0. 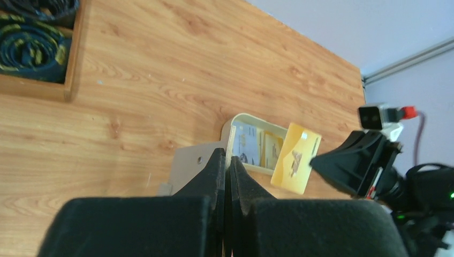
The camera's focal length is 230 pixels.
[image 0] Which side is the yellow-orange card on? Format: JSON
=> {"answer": "right"}
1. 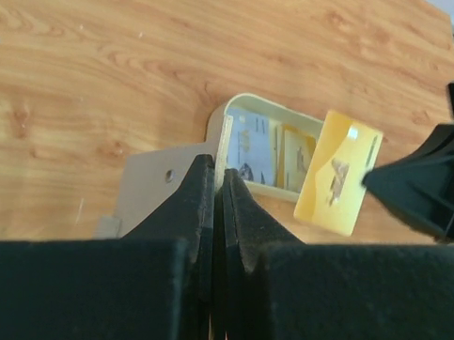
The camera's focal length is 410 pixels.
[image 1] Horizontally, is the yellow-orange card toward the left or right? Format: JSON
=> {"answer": "right"}
